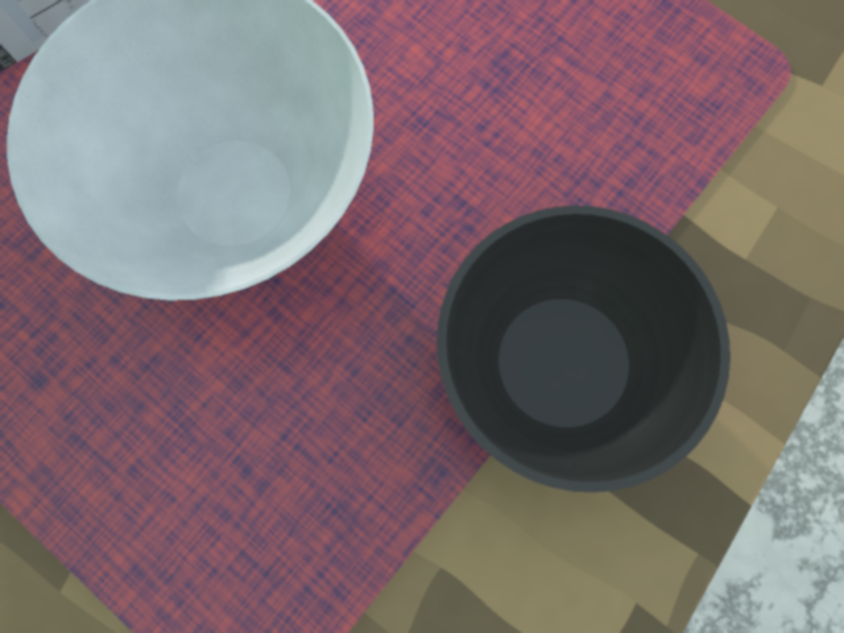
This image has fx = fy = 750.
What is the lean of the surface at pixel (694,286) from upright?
~11°
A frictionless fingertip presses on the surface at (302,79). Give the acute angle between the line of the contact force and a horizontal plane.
~34°
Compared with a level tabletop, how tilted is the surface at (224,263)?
~53°
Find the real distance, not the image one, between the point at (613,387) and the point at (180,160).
~23.0 centimetres
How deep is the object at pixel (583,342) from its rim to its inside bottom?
~4.3 centimetres
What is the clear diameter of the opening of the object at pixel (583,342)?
~10.8 centimetres
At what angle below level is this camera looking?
~76°
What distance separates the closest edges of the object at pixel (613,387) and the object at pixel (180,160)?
~5.1 centimetres
